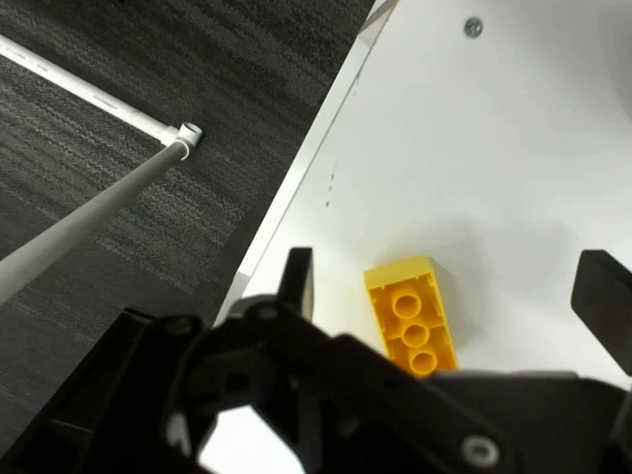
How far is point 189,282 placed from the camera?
112.0cm

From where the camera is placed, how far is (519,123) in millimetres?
209

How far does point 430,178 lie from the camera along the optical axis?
0.718 ft

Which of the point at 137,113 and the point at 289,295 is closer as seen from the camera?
the point at 289,295

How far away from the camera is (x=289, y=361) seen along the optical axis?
96 millimetres

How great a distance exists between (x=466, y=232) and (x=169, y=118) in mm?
881

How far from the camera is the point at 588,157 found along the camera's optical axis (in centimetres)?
21.3

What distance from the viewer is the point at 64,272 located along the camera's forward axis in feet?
3.68

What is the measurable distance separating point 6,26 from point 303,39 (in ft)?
1.80

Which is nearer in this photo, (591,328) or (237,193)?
(591,328)

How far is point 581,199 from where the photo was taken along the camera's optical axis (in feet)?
0.72

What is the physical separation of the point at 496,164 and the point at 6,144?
108.8cm

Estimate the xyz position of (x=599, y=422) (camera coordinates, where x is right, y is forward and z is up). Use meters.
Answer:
(0.049, 0.079, -0.032)

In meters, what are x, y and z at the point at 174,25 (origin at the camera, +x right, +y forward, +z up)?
(-0.263, 0.933, 0.398)

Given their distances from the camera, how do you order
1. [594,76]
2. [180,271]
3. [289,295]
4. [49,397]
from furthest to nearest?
[49,397], [180,271], [594,76], [289,295]

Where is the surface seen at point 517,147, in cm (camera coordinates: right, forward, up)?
(9.1, 21.3, 4.0)

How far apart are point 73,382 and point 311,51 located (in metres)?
0.75

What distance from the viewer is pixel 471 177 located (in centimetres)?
21.8

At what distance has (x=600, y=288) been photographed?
0.14 meters

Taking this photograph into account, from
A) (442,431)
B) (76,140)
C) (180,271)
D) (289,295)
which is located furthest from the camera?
(180,271)

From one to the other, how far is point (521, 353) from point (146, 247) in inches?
38.26

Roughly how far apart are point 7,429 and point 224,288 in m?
0.70

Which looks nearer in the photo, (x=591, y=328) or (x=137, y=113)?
(x=591, y=328)
